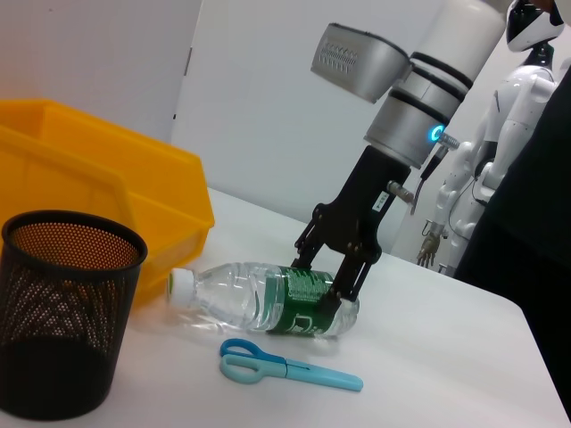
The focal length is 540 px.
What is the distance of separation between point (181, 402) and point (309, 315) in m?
0.151

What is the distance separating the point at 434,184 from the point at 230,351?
223.8cm

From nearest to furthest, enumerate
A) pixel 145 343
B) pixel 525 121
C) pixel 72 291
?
1. pixel 72 291
2. pixel 145 343
3. pixel 525 121

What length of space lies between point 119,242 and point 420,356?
1.116 feet

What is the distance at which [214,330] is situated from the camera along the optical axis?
48.2 cm

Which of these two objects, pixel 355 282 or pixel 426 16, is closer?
pixel 355 282

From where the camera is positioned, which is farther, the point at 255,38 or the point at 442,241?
the point at 442,241

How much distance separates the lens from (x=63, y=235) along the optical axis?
0.361 m

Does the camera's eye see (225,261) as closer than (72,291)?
No

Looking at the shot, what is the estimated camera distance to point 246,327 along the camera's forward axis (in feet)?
1.616

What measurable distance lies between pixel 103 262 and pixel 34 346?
7.5 centimetres

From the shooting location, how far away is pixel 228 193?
0.916 m

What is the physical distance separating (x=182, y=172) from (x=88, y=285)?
258 mm

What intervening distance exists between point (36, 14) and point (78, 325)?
35.1 cm

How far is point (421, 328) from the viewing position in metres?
0.623

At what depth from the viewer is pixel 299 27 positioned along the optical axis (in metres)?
0.821

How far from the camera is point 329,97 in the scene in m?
0.840

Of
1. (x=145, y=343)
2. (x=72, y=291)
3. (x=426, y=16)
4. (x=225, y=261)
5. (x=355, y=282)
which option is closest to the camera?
(x=72, y=291)

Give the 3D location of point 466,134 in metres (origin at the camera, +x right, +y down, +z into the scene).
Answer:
(0.805, -0.356, 2.361)

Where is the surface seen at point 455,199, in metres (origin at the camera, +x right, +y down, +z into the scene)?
(0.764, -0.075, 2.372)

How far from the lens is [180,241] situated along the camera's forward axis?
497 mm

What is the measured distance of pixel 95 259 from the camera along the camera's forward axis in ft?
1.216

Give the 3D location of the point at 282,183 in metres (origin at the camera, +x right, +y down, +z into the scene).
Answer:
(0.005, -0.055, 0.893)
